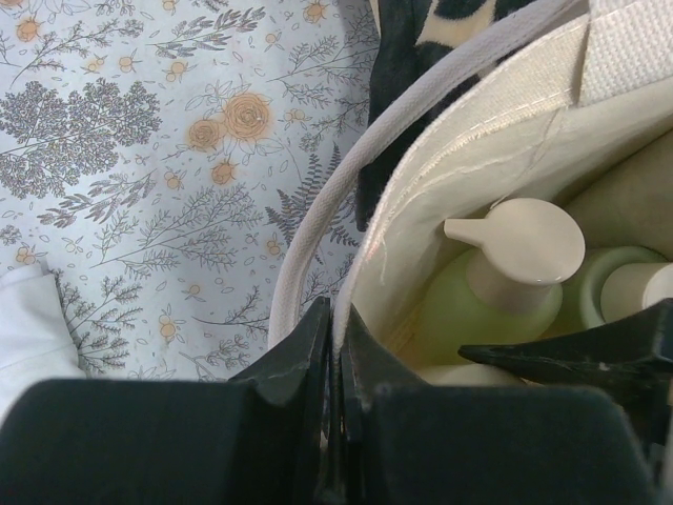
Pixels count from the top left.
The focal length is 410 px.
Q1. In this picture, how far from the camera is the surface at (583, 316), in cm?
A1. ~24 cm.

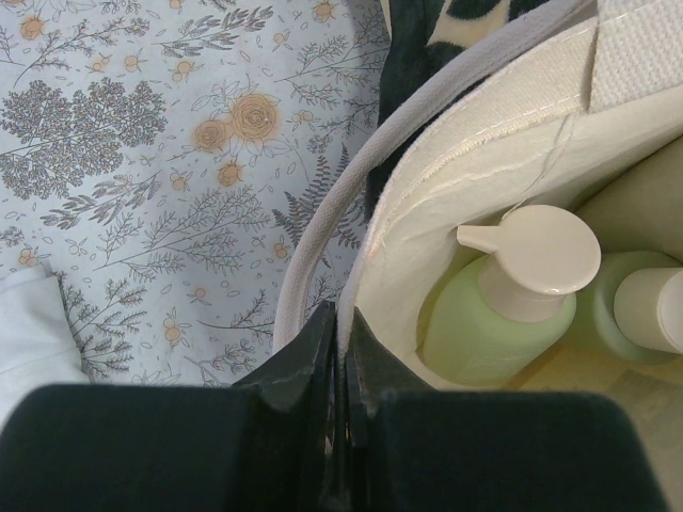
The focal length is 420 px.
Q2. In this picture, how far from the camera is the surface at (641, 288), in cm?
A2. ~22 cm.

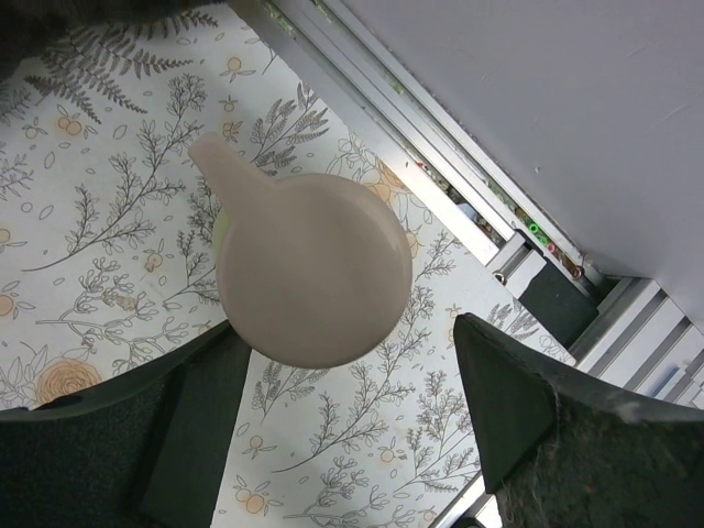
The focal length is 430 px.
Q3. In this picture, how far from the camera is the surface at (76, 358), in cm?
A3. ~27 cm.

